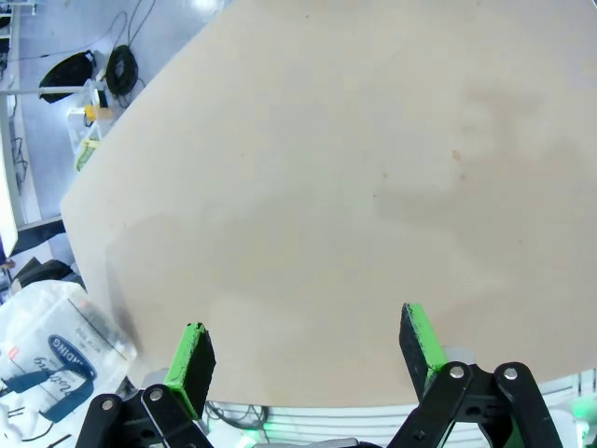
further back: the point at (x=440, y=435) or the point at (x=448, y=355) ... point at (x=448, y=355)
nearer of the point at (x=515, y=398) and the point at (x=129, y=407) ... point at (x=515, y=398)
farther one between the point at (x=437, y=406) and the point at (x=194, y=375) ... point at (x=194, y=375)
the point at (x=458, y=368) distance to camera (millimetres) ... 81
